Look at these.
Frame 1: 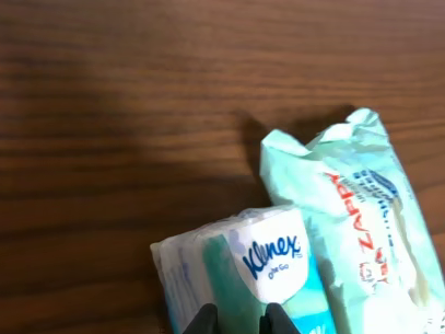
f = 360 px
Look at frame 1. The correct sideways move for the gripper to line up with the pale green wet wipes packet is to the right.
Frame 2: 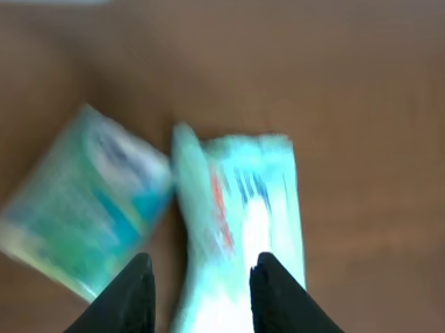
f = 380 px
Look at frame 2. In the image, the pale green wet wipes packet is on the left.
